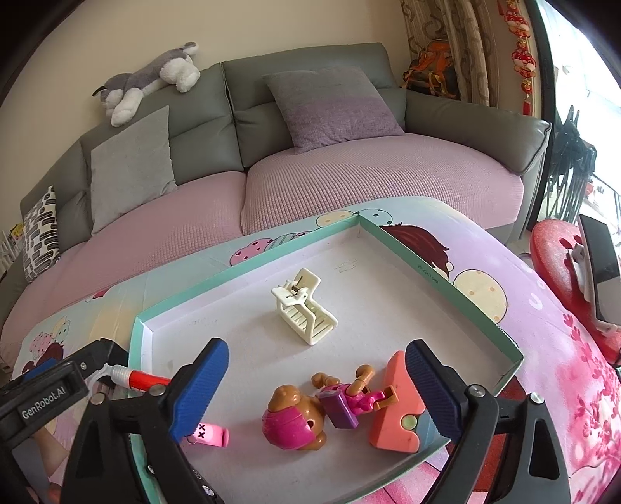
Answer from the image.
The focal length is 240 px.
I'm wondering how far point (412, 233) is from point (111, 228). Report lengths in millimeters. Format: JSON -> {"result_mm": 848}
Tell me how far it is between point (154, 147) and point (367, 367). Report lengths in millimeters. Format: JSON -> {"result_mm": 915}
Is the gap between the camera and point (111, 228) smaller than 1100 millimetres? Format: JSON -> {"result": true}
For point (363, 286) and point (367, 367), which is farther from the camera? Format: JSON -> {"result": "point (363, 286)"}
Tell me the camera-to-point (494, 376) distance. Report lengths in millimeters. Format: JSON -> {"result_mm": 135}
